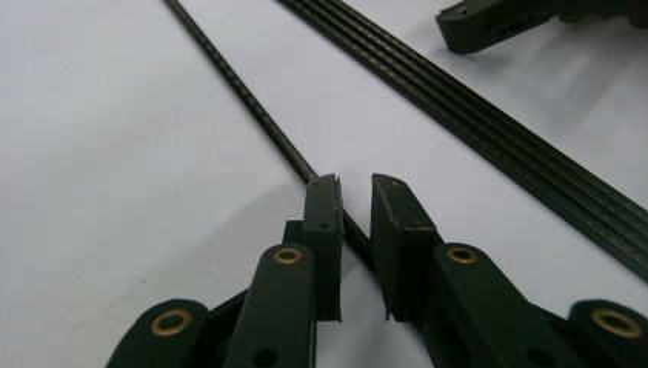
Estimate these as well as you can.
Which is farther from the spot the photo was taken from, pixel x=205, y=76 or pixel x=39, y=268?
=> Pixel x=205, y=76.
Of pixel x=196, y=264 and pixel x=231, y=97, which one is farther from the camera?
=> Pixel x=231, y=97.
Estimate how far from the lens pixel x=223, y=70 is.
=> 13.0 centimeters.
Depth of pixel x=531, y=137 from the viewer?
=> 13.6 centimeters.
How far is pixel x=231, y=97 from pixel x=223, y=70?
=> 1.3 centimeters.
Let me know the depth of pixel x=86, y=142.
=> 11.1 centimeters.
